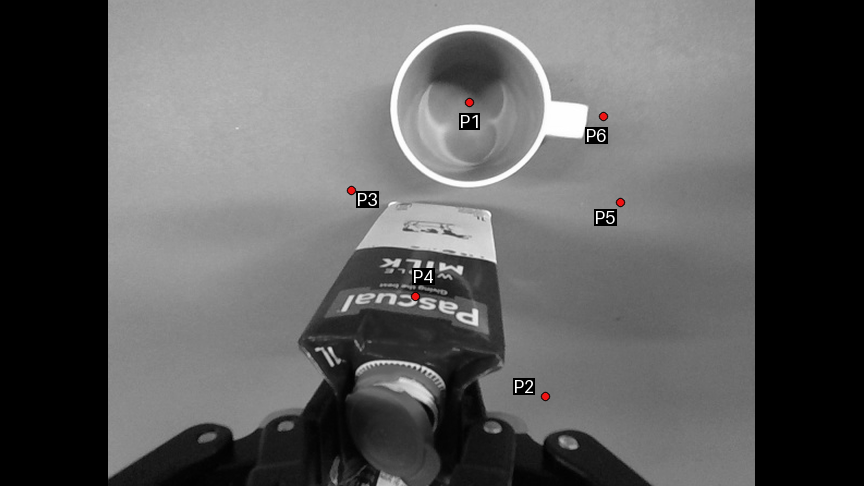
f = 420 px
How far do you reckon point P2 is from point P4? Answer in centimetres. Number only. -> 25.4
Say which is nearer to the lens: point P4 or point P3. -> point P4
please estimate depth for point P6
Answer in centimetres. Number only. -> 30.4
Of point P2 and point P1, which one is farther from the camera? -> point P2
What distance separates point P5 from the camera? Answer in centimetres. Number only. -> 31.7
